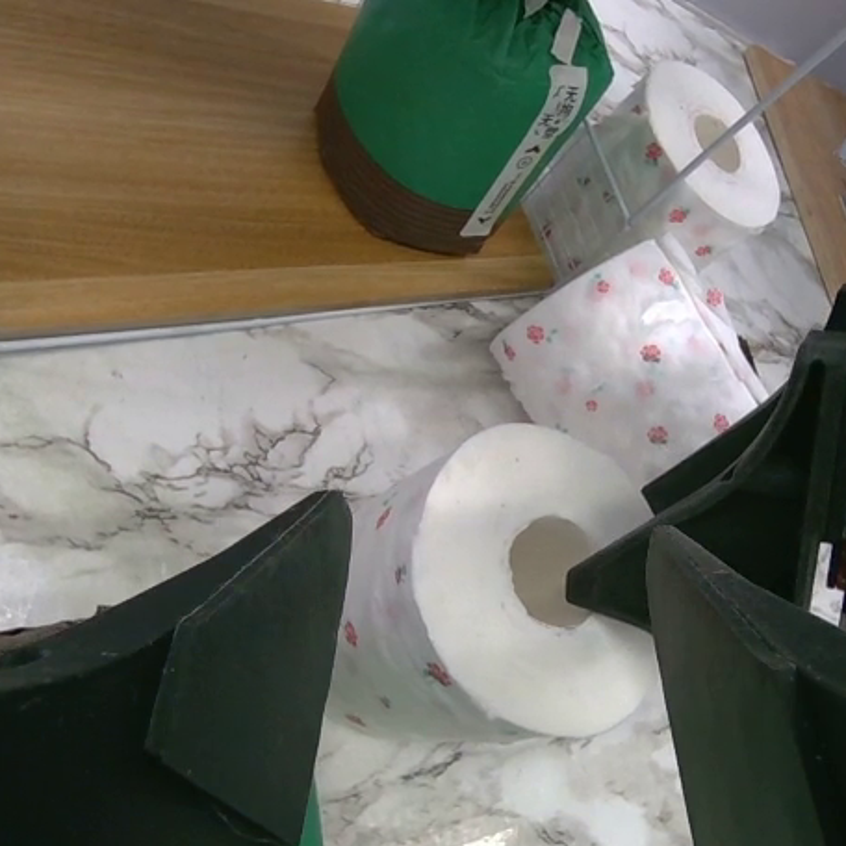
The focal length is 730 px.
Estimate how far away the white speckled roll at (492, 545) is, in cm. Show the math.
Physical size ≈ 9.9 cm
Opposite edges: (492, 429), (492, 737)
Apparent size = 737 − 429 = 308 px
Distance from the camera = focal length × physical size / apparent size = 730 × 9.9 / 308 = 23.5 cm
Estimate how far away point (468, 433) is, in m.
0.388
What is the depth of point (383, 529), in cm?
24.1
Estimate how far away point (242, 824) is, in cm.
9.4
